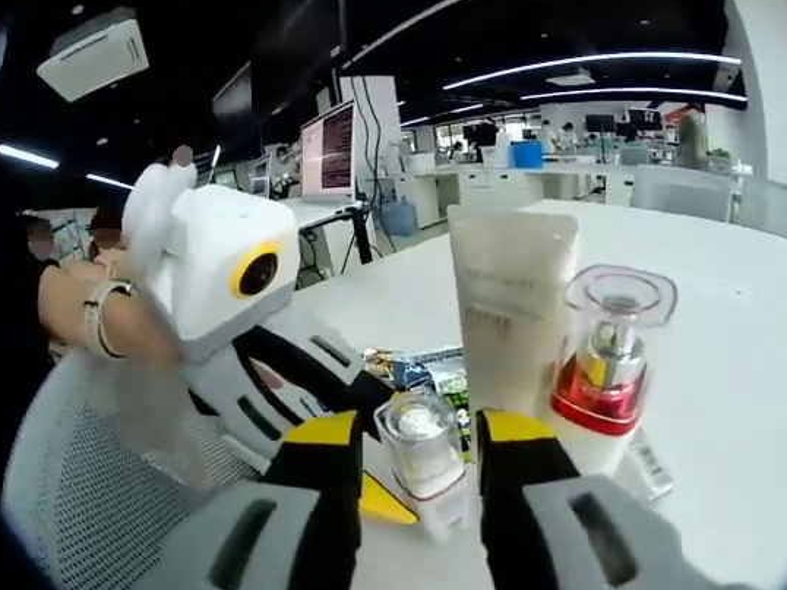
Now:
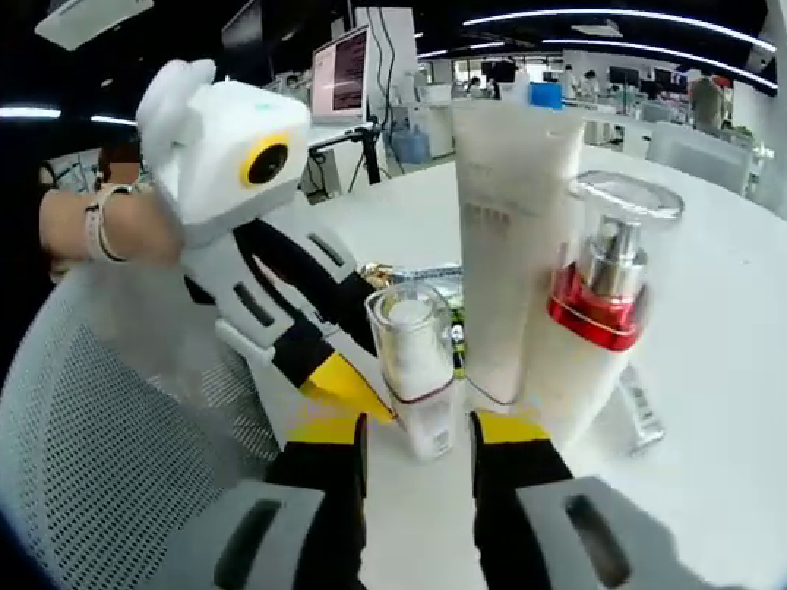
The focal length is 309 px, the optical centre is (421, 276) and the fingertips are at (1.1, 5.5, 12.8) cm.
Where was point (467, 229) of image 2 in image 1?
[468, 330]
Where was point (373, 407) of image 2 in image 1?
[389, 506]
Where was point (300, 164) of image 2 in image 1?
[293, 268]
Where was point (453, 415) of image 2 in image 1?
[466, 500]
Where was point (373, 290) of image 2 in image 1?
[378, 387]
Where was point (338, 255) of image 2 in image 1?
[343, 355]
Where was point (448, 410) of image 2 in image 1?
[462, 500]
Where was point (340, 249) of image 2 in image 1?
[344, 349]
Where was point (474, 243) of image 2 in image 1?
[476, 345]
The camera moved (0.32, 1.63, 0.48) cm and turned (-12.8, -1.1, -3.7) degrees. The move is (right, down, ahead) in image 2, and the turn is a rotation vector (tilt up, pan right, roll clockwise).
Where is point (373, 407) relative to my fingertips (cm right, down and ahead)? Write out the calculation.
Match in image 1: (389, 506)
Lens distortion: too large to triangulate
Depth ≈ 13.8 cm
Right of the camera ≈ -2.3 cm
Down from the camera ≈ 6.3 cm
Offset = (right, down, depth) - fingertips = (-2.3, 6.3, 13.8) - (1.1, 5.5, 12.8) = (-3.4, 0.8, 1.0) cm
If I closed now, would that point be between the fingertips? maybe
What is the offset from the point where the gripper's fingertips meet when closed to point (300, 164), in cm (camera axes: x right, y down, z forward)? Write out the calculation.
Match in image 1: (293, 268)
Lens distortion: too large to triangulate
Depth ≈ 14.2 cm
Right of the camera ≈ -6.2 cm
Down from the camera ≈ -5.7 cm
Offset = (right, down, depth) - fingertips = (-6.2, -5.7, 14.2) - (1.1, 5.5, 12.8) = (-7.3, -11.2, 1.4) cm
If I closed now, would that point be between the fingertips? no
